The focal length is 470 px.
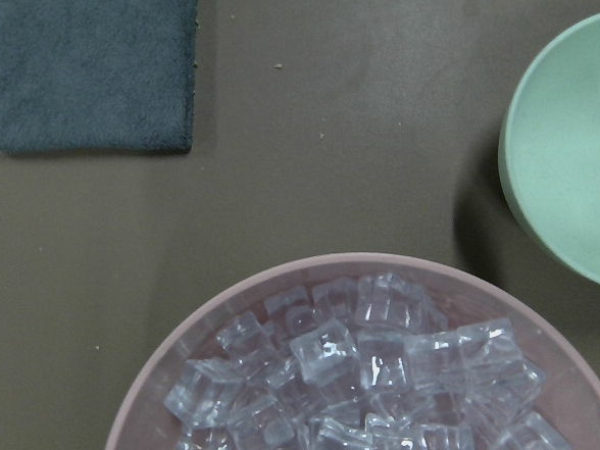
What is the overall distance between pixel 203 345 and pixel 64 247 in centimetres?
13.3

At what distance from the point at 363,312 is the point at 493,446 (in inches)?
3.43

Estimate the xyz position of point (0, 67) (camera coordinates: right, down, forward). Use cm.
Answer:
(-18.0, -9.5, 28.5)

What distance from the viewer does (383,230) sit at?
27.5 centimetres

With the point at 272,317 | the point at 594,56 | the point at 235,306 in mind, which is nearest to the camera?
the point at 235,306

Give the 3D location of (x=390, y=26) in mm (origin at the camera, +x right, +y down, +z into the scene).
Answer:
(54, -120, 284)

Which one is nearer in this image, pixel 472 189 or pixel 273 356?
pixel 273 356

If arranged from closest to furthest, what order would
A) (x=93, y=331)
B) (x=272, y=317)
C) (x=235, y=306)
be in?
(x=235, y=306)
(x=272, y=317)
(x=93, y=331)

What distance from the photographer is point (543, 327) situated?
17.3 cm

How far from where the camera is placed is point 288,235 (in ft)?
0.911

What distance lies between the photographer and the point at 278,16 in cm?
28.8

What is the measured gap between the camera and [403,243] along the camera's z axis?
0.897 ft

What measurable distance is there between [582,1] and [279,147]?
0.657 ft

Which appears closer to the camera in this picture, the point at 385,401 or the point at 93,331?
the point at 385,401

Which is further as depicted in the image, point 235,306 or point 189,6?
point 189,6

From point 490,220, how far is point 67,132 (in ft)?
0.823

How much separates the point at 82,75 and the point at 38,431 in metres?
0.212

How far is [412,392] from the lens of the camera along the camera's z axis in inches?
8.25

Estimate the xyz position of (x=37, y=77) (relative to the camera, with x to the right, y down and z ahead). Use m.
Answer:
(-0.157, -0.088, 0.282)

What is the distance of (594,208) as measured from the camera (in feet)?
0.869

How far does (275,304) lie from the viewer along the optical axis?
8.47 inches

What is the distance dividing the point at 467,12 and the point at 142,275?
0.249 meters

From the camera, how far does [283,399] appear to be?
216 millimetres
